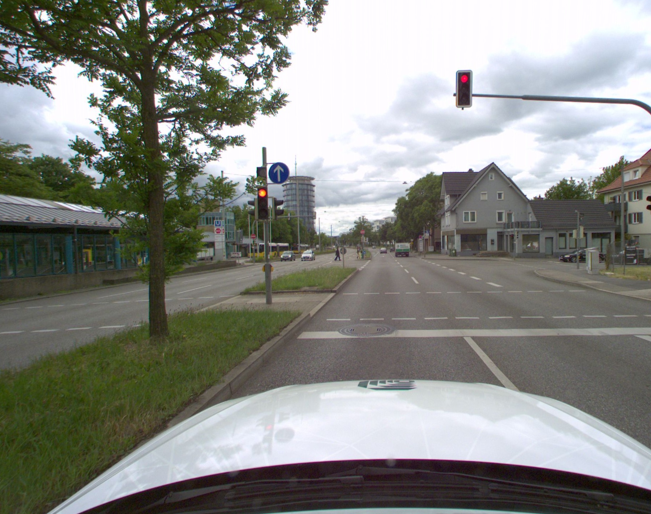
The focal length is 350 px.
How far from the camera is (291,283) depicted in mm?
12461

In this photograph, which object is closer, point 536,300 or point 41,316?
point 536,300

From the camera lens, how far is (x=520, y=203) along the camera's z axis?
136 ft

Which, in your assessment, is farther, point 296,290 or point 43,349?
point 296,290

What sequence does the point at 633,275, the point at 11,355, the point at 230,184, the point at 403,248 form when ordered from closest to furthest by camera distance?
1. the point at 230,184
2. the point at 11,355
3. the point at 633,275
4. the point at 403,248

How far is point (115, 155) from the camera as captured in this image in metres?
4.87

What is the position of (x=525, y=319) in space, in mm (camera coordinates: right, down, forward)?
(4148, 1281, 6624)

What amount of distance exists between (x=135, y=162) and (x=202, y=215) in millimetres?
1229

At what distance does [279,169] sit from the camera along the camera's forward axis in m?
9.73

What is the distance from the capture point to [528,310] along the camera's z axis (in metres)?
7.48

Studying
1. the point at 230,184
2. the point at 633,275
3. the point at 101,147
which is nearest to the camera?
the point at 101,147

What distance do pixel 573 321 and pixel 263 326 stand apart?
19.6 ft

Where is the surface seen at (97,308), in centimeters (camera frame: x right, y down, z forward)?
(-653, 149, 1153)

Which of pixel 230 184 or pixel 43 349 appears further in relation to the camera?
pixel 43 349

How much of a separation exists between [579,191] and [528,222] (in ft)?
53.3

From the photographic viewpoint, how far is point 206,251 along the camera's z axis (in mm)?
5939

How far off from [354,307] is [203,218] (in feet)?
14.6

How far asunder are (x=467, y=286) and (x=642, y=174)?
43.9m

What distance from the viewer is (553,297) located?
941 centimetres

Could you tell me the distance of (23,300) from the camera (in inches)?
617

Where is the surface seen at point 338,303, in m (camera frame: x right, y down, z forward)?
(0.44, 1.26, 9.58)

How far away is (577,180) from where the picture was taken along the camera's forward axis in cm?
4492

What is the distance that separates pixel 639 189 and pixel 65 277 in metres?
55.7
